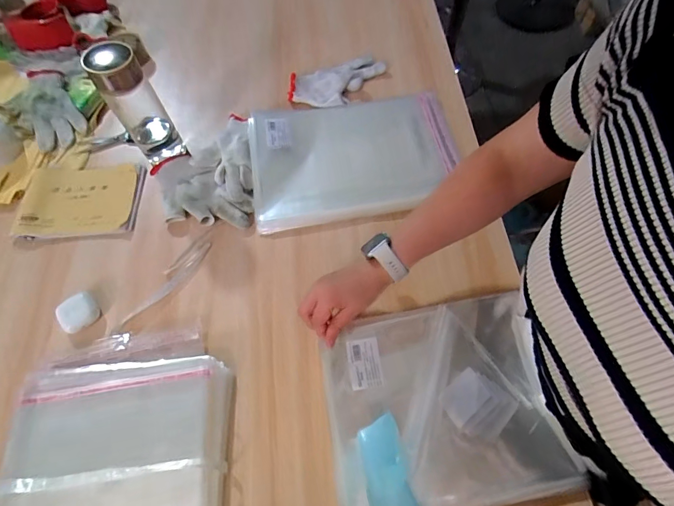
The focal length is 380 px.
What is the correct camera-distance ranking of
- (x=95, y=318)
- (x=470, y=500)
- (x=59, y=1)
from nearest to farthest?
(x=470, y=500) → (x=95, y=318) → (x=59, y=1)

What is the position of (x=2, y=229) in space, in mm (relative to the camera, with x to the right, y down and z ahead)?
(-519, -36, 595)

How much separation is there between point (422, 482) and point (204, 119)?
666 millimetres

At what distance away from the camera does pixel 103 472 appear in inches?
16.34

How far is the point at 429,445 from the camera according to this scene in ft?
1.417

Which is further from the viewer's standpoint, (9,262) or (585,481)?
(9,262)

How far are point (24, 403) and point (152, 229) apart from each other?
0.877 feet

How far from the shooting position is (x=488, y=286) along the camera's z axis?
534mm

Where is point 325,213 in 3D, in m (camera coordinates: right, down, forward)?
(-0.018, -0.060, 0.585)

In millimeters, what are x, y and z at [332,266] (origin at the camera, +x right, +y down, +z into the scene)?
(-7, 20, 562)

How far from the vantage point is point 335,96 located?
26.91 inches

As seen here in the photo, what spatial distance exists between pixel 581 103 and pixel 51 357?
2.161 ft

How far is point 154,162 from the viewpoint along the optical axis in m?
0.632

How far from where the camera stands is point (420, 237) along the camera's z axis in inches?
17.97

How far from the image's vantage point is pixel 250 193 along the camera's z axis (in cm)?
60.2

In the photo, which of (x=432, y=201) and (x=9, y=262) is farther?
(x=9, y=262)

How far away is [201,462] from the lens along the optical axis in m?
0.414

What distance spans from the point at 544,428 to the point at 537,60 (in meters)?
2.013

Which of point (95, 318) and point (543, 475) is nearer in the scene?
point (543, 475)

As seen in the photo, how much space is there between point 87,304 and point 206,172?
0.260 metres

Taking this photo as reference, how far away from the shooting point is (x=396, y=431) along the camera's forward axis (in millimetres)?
446

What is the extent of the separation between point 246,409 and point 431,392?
227 mm

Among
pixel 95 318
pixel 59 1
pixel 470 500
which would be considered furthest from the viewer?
pixel 59 1
